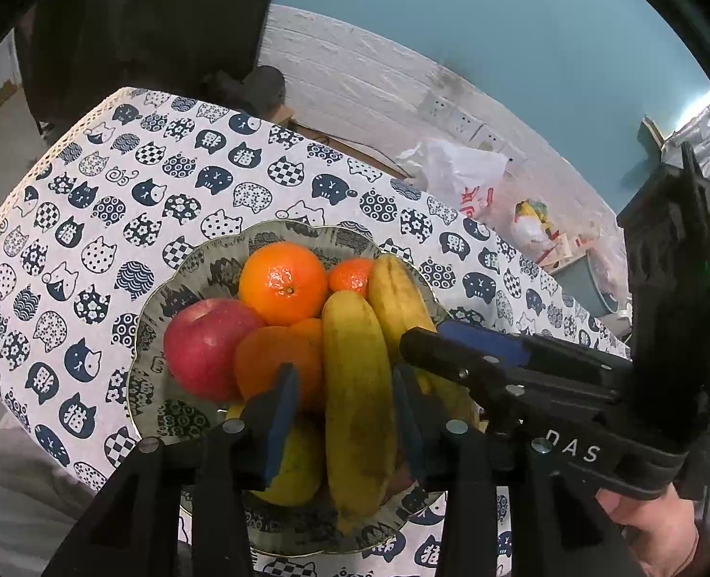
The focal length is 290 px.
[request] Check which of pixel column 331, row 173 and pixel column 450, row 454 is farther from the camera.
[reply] pixel column 331, row 173
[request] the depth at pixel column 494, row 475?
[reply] roughly 64mm
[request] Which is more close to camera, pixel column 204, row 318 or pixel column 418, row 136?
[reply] pixel column 204, row 318
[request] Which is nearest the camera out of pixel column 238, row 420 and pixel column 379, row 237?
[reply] pixel column 238, row 420
